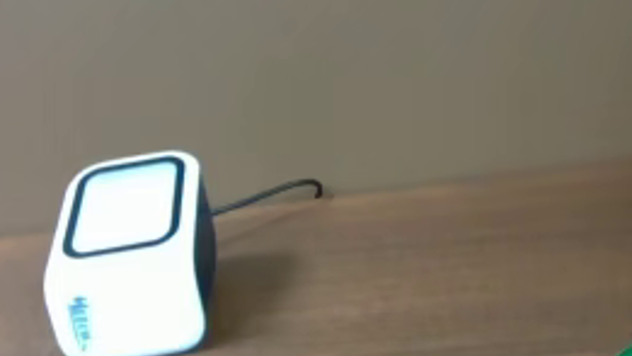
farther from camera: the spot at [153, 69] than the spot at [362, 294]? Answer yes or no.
yes
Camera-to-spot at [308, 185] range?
64.9 centimetres or so.
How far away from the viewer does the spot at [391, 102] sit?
Roughly 61.1 centimetres.
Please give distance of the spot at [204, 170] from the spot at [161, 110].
The distance is about 5.9 centimetres.
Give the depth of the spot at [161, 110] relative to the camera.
Looks like 64.1 centimetres.
